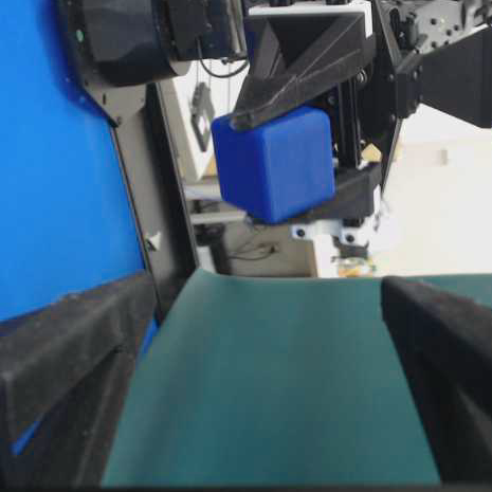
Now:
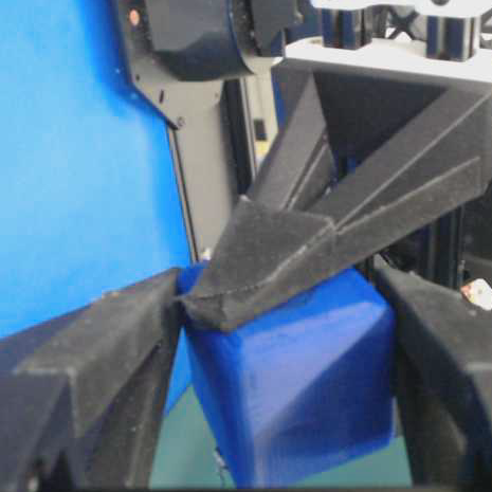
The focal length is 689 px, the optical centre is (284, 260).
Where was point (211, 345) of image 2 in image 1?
[245, 138]
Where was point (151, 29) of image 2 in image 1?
[92, 44]
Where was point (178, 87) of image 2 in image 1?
[115, 91]
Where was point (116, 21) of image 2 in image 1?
[66, 38]
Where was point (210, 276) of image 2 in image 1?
[240, 107]
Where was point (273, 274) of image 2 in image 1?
[271, 100]
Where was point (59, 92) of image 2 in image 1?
[30, 96]
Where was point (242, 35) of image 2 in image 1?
[167, 43]
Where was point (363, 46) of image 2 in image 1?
[291, 4]
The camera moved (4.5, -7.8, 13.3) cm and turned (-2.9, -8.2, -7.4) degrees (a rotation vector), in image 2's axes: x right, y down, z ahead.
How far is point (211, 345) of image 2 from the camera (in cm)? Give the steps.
In image 1: (245, 138)
Lens distortion: small
Without the rotation = (245, 138) rotated by (2.9, 8.2, 7.4) degrees = (362, 104)
Shift in y = 104 - 345 = -241 px
Pixels from centre = 104 - 260 = -156 px
Depth = (focal length * move down - pixels from centre * move ahead) / shift = (689 * (-7.8) - (-156) * 13.3) / (-241) = (-5374.2 - (-2074.8)) / (-241) = -3299.4 / (-241) = 13.7 cm
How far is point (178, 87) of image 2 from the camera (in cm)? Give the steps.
In image 1: (115, 91)
Lens distortion: small
Without the rotation = (115, 91) rotated by (2.9, 8.2, 7.4) degrees = (240, 44)
Shift in x = 240 - 178 = 62 px
Pixels from centre = 240 - 284 = -44 px
Depth = (focal length * move right - pixels from centre * move ahead) / shift = (689 * 4.5 - (-44) * 13.3) / 62 = (3100.5 - (-585.2)) / 62 = 3685.7 / 62 = 59.4 cm
